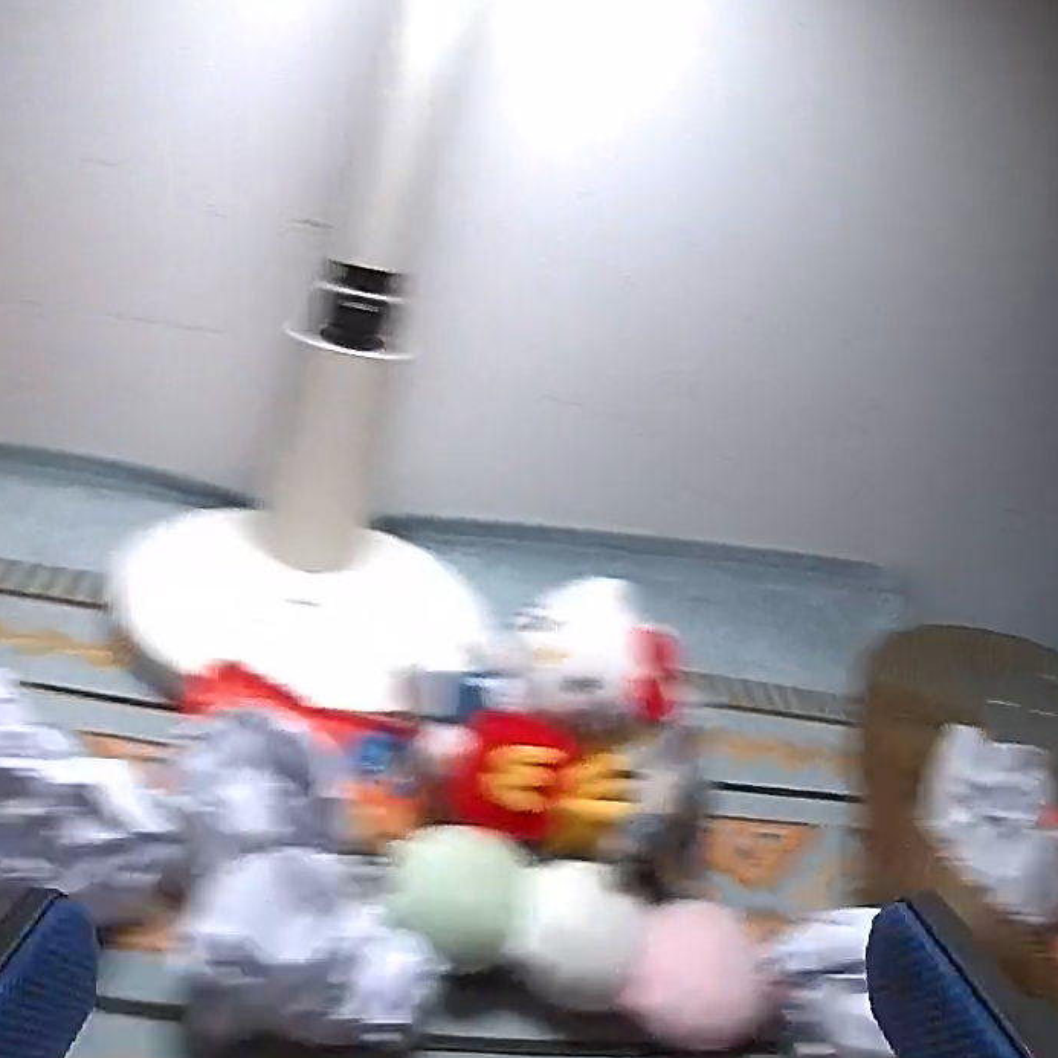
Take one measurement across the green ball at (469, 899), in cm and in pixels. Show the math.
True size: about 3.7 cm
Endpoints: (388, 877), (516, 912)
Size in the image = sqrt((516 - 388)^2 + (912 - 877)^2) = 133 px
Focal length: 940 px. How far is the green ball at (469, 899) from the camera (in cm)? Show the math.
Distance = focal length * true size / size in the image = 940 * 3.7 / 133 = 26.2 cm
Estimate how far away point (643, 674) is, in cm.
28.9
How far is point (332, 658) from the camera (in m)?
0.355
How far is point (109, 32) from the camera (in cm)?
34.8
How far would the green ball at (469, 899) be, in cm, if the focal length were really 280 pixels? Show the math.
Distance = focal length * true size / size in the image = 280 * 3.7 / 133 = 7.8 cm
